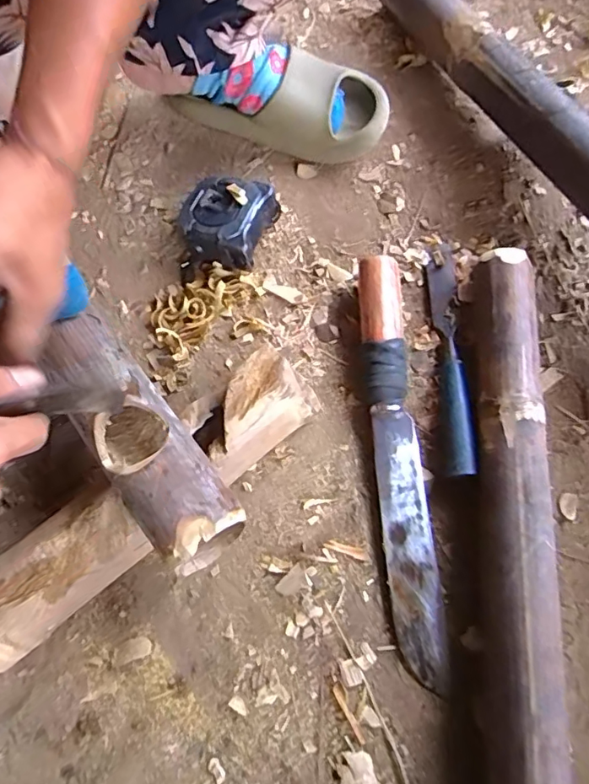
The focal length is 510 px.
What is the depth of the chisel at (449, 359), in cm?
44.7
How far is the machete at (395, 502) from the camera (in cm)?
41.6
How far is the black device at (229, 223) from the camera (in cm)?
49.7
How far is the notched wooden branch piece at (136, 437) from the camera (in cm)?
38.2
